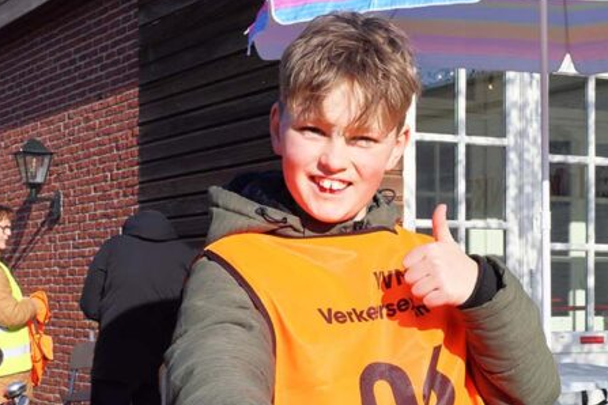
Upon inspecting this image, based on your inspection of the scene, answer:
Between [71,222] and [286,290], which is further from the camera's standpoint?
[71,222]

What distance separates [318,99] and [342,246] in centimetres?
24

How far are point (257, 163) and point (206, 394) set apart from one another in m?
7.02

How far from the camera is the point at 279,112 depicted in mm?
2050

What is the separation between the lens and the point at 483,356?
79.6 inches

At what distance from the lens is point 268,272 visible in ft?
6.32

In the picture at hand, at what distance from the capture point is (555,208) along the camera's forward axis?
342 inches

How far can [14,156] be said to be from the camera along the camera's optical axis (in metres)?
12.6

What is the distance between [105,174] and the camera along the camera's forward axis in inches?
446

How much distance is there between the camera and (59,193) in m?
12.2

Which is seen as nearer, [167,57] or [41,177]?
[167,57]

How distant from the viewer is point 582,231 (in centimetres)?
875

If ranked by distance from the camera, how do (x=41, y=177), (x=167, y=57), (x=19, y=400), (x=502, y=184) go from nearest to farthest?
(x=19, y=400) → (x=502, y=184) → (x=167, y=57) → (x=41, y=177)

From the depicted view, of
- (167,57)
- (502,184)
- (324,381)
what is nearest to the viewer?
(324,381)

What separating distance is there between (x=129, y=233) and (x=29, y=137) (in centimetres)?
546

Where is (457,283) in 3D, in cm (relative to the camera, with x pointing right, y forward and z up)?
(23, 186, -12)

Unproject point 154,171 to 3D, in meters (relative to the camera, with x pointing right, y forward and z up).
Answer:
(-1.22, 10.39, 0.24)

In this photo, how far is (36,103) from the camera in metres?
12.9

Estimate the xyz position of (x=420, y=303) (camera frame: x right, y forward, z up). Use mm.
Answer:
(189, 2017, -163)

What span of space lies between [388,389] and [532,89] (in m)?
6.73

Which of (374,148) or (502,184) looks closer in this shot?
(374,148)

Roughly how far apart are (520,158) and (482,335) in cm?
655

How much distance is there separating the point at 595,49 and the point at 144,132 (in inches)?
233
